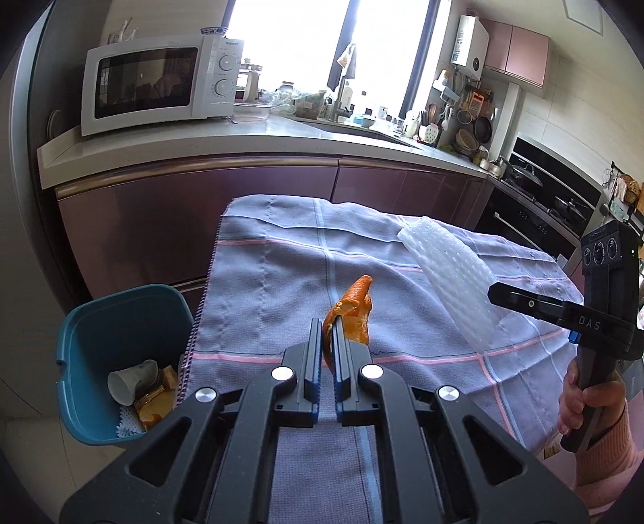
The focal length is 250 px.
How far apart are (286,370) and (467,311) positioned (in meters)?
0.165

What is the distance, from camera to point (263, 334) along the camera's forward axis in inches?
7.68

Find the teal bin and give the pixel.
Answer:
[121,355]

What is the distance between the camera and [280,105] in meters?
0.899

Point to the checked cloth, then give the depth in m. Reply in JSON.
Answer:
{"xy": [274, 282], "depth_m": 0.246}

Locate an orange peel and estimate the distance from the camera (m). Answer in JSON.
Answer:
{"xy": [354, 319], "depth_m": 0.129}

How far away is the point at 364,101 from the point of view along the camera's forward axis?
1.147 meters

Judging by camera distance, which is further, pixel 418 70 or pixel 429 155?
pixel 418 70

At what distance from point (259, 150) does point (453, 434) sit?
0.557m

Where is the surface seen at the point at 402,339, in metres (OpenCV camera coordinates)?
(0.076, 0.078, 0.225)

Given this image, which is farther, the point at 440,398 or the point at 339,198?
the point at 339,198

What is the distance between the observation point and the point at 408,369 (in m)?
0.193

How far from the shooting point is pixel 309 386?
7.7 centimetres

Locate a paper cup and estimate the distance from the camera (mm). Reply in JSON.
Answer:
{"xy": [131, 381], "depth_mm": 243}

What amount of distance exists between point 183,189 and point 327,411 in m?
0.480

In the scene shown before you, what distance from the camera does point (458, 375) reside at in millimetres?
199

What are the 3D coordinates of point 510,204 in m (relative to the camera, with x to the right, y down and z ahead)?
(1.294, -0.391, 1.326)

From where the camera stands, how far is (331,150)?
60.4 cm

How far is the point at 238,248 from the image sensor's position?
0.884 ft

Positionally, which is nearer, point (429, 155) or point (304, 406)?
point (304, 406)

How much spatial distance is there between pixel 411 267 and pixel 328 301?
0.499 ft
